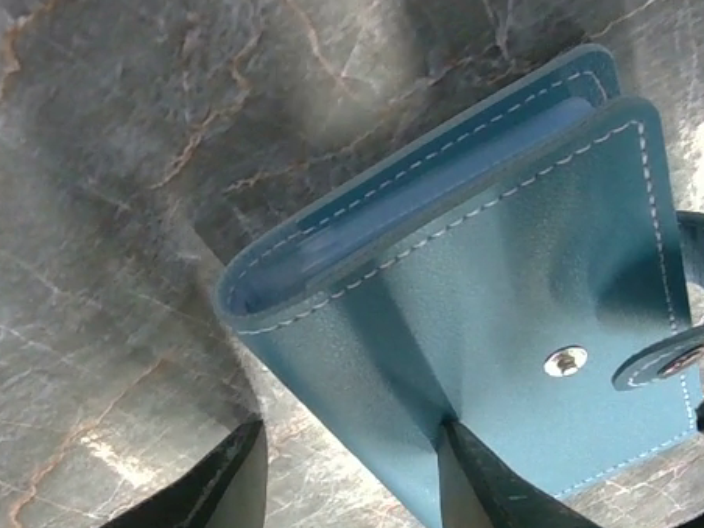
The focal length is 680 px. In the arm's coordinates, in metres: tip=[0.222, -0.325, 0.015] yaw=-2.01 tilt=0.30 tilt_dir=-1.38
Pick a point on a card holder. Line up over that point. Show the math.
Card holder: pixel (463, 295)
Where the gripper would land: (352, 434)
Error right in the picture: about 0.017 m
Error up in the picture: about 0.043 m
Picture right, in the arm's axes = (cos(yaw), sin(yaw)) = (cos(-2.01), sin(-2.01)) = (-0.425, -0.905)
Picture up, in the arm's axes = (-sin(yaw), cos(yaw)) = (0.905, -0.425)
Move = error right * picture right + error up * picture up = 0.017 * (-0.425, -0.905) + 0.043 * (0.905, -0.425) = (0.032, -0.034) m
Goal = tip + move = (0.222, -0.325) + (0.032, -0.034) = (0.254, -0.359) m
Distance to move = sqrt(0.032^2 + (-0.034)^2) = 0.047 m
Lined up before the move (within 0.02 m)? 0.047 >= 0.02, so no
